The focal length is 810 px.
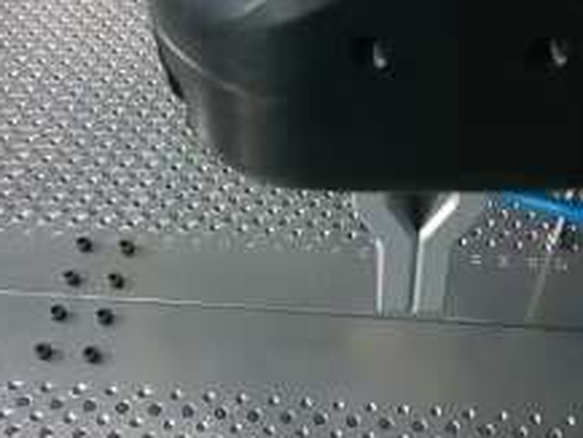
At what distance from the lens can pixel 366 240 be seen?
58.3 cm

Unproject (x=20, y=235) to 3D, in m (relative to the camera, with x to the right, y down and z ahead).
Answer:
(-0.193, 0.012, 0.599)

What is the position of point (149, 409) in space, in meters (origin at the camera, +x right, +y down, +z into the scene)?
(-0.086, 0.116, 0.498)

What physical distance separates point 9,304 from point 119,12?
0.340m

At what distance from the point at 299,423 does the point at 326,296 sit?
97mm

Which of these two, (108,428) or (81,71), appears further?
(81,71)

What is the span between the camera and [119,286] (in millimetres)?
563

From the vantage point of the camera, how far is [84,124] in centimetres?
67.9

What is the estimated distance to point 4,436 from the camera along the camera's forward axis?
490mm

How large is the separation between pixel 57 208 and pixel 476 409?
33.6 cm

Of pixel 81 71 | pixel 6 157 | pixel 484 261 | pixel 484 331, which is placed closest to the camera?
pixel 484 331

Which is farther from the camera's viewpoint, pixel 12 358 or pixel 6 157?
pixel 6 157

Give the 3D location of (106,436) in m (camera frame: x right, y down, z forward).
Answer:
(-0.109, 0.129, 0.487)

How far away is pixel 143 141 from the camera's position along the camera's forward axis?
66.3cm

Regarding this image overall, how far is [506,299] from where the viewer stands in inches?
21.40

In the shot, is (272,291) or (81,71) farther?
(81,71)

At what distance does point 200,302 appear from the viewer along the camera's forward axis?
1.809 ft

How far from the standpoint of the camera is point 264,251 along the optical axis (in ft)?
1.904

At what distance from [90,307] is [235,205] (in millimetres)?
129

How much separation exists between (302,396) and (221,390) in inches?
1.97

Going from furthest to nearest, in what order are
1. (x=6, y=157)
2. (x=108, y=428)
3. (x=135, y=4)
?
(x=135, y=4) → (x=6, y=157) → (x=108, y=428)

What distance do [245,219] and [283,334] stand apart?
0.353 feet

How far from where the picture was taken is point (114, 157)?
0.653m
